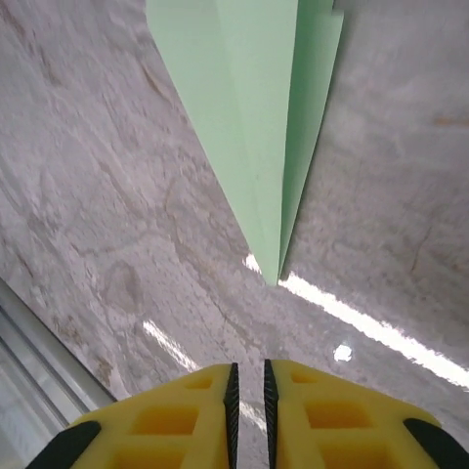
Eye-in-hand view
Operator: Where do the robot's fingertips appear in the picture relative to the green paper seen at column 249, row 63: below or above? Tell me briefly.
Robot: In the picture, the robot's fingertips are below the green paper seen at column 249, row 63.
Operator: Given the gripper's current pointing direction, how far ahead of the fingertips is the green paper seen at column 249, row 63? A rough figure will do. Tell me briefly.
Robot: Approximately 86 millimeters.
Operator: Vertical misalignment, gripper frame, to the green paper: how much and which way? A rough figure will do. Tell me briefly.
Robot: 69 millimeters up relative to the gripper axis.
